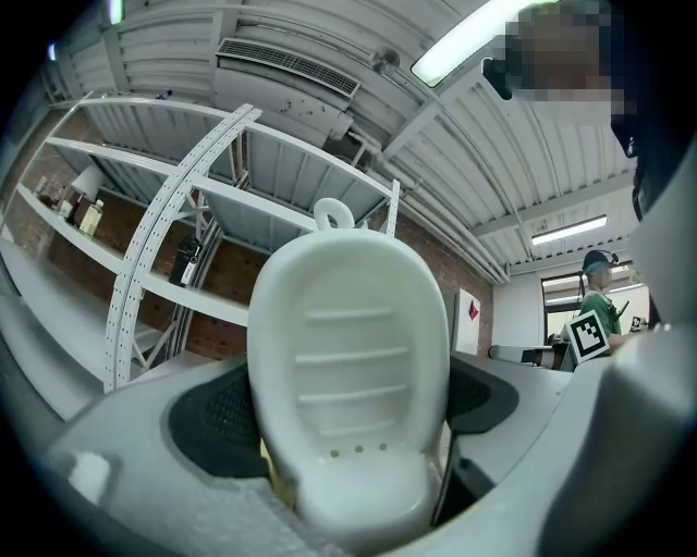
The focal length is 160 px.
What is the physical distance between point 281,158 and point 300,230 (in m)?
0.49

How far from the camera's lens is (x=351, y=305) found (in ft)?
0.26

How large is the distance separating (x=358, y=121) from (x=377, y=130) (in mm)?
199

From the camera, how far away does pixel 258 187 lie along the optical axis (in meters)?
1.05

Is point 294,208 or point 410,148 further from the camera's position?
point 410,148

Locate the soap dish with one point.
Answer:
(350, 349)

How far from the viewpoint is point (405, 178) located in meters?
1.39

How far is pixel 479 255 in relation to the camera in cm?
224.2

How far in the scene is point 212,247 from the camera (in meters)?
0.88

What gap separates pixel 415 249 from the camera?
188.7 centimetres

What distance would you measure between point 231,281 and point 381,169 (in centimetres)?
154.9

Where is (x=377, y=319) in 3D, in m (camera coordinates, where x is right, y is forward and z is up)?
(0.014, 0.080, -0.023)

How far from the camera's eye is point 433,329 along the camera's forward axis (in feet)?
0.25

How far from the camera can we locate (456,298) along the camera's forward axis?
3.857 feet

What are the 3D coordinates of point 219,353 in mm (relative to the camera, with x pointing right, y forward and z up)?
(-857, 852, -523)

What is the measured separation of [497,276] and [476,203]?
6.098ft

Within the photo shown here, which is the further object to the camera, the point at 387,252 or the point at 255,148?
the point at 255,148

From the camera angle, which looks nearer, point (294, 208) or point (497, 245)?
point (294, 208)
